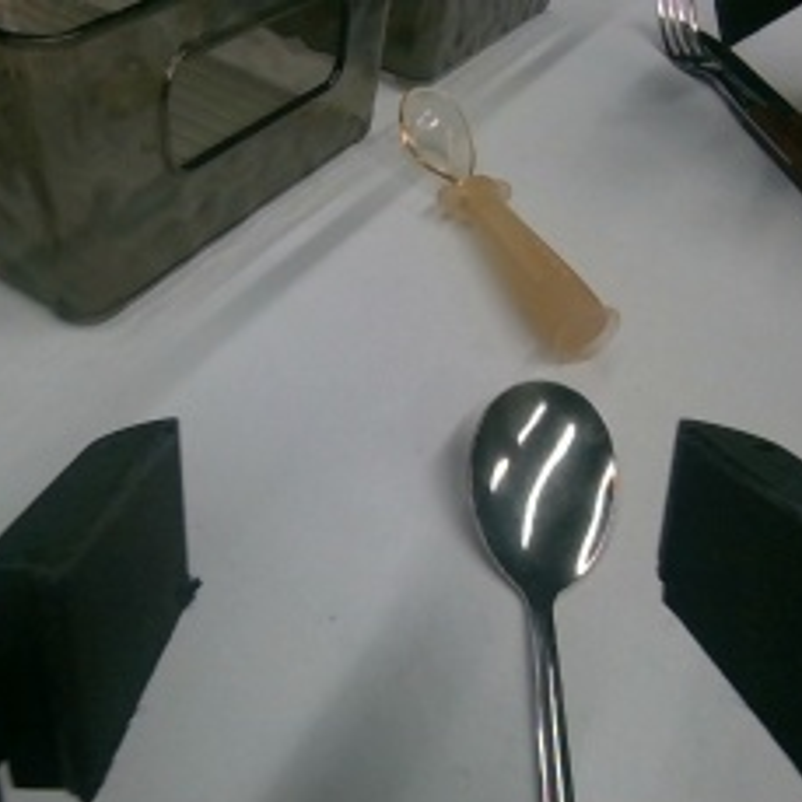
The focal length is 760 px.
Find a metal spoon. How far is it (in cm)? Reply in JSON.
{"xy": [544, 481], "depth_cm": 17.9}
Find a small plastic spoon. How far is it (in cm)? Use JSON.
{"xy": [572, 320], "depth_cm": 21.4}
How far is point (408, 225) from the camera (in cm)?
25.7
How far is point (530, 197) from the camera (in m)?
0.279
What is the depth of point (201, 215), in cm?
22.2
